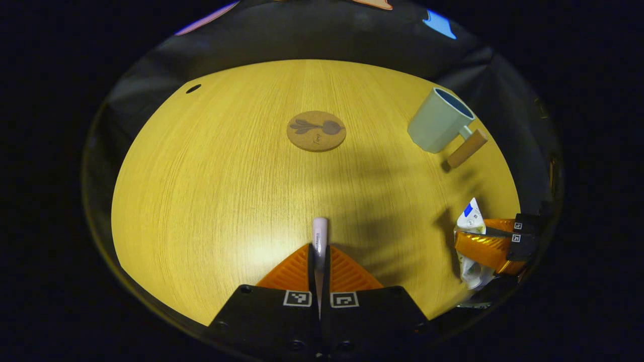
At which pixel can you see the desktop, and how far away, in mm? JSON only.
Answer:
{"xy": [211, 191], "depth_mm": 173}

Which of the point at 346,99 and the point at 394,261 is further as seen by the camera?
the point at 346,99

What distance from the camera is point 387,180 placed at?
194 millimetres

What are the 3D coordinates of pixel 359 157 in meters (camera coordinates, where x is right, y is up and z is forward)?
(0.051, 0.041, 0.206)

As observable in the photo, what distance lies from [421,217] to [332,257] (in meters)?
0.137

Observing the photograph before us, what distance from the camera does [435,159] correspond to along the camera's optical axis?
219mm

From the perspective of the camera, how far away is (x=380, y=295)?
0.063 meters

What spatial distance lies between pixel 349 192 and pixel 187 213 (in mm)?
217

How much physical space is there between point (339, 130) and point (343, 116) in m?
0.044

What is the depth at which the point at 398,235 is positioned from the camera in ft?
0.555

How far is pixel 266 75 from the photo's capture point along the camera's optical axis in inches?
11.59

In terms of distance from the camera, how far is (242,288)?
66mm

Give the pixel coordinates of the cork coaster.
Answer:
(315, 131)

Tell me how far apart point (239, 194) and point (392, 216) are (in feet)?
0.613

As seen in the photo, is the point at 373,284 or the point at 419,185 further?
the point at 419,185

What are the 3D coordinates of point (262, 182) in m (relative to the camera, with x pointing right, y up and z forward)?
(-0.070, 0.002, 0.182)

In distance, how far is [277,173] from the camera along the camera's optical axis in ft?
0.617

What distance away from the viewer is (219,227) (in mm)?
159

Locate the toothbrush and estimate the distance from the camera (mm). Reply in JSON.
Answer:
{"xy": [320, 232], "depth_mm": 149}

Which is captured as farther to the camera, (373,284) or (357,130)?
(357,130)
